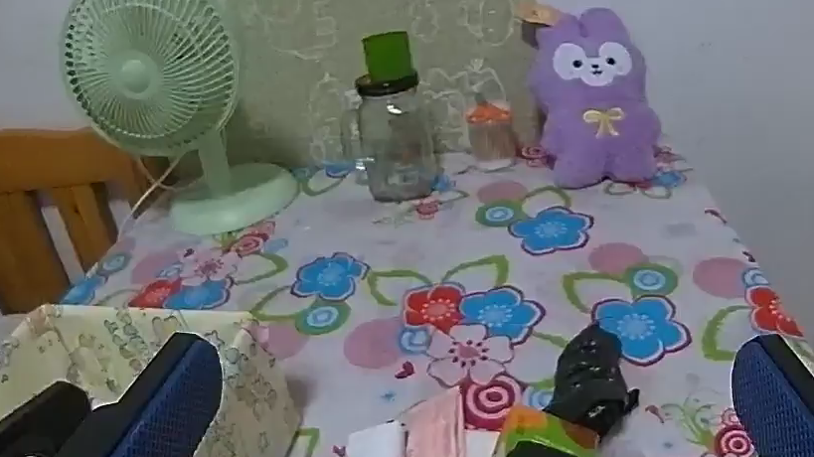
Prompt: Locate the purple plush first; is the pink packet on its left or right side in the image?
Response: left

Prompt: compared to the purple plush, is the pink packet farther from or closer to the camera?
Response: closer

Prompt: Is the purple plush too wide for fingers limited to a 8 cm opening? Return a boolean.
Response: true

